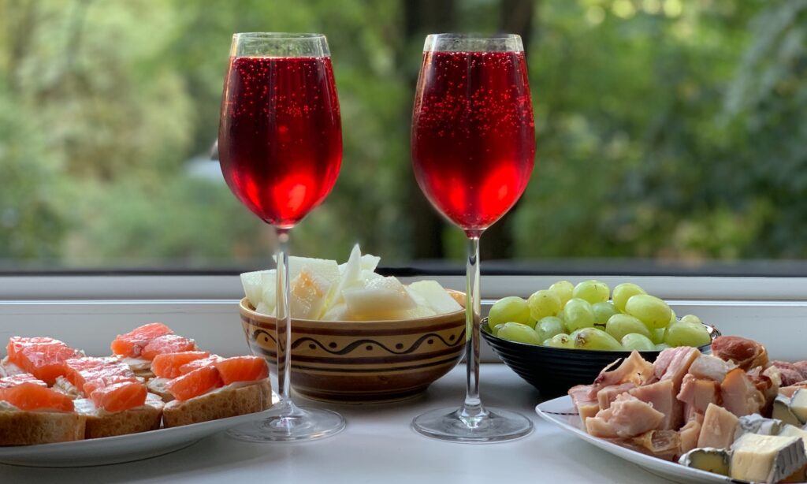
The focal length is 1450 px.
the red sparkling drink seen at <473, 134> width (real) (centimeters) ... 7
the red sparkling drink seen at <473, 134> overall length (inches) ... 4
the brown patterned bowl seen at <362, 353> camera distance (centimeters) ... 90
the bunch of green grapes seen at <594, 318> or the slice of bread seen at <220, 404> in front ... slice of bread
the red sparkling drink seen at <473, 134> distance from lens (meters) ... 0.84
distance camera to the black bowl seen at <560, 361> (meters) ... 0.89
